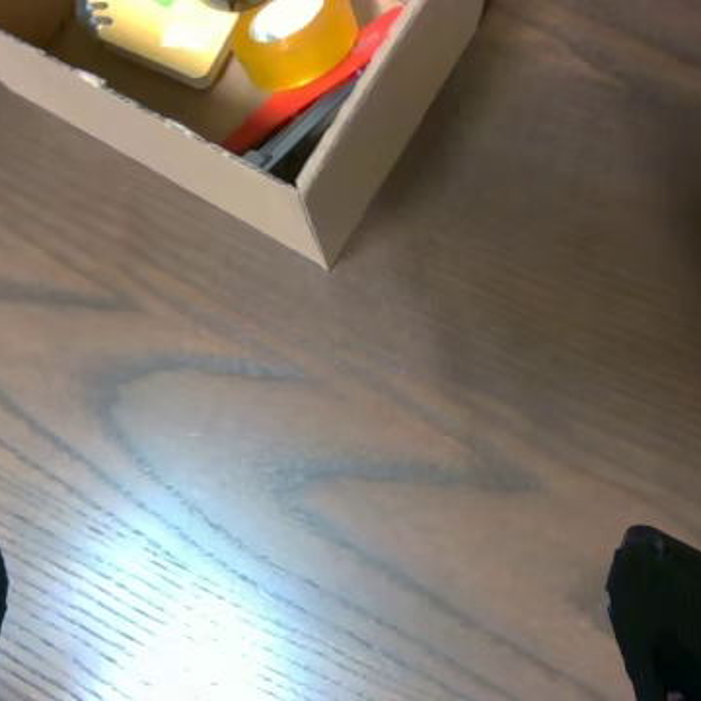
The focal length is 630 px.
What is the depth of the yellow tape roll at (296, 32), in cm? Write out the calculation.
Actual size ≈ 5.2 cm
Edges: (232, 45), (353, 45)
Size in pixels = 353 − 232 = 121 px
Distance = focal length × actual size ÷ size in pixels = 630 × 5.2 ÷ 121 = 27.1 cm
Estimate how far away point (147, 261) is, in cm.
30.1
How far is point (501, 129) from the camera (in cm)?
28.7
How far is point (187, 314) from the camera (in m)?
0.296
